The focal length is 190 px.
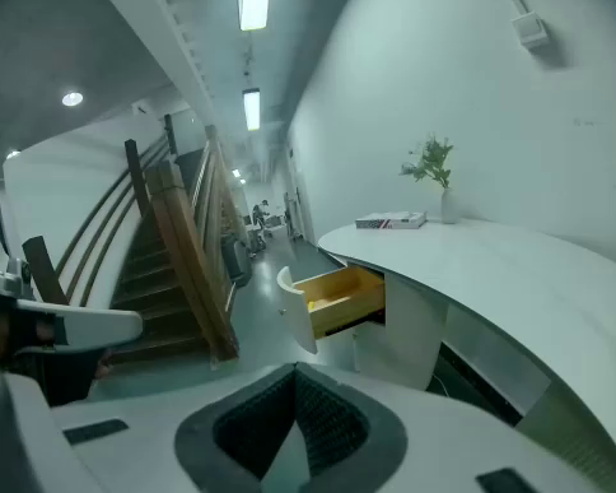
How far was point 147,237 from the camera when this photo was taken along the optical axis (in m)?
2.247

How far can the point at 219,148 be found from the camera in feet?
8.507

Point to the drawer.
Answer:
[340,294]

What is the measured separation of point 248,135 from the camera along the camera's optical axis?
3.520m

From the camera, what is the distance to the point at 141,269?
1792mm

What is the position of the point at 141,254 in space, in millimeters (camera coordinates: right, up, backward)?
(-2150, -40, -2014)

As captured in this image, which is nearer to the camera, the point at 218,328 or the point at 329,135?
the point at 218,328

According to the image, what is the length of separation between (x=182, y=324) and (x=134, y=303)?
26.32 inches

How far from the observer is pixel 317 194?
256.7 centimetres

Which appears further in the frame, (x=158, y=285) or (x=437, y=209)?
(x=158, y=285)

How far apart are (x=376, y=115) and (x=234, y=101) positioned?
7.915 feet

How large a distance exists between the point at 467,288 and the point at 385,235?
1.288ft

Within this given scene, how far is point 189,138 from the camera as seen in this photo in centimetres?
378.2

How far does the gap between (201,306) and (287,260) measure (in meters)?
2.052

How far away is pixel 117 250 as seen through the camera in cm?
173.7

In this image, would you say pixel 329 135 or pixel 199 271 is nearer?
pixel 199 271

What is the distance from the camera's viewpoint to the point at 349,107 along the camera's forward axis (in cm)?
127.0

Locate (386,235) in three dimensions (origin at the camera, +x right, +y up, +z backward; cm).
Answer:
(26.0, 4.1, -62.5)
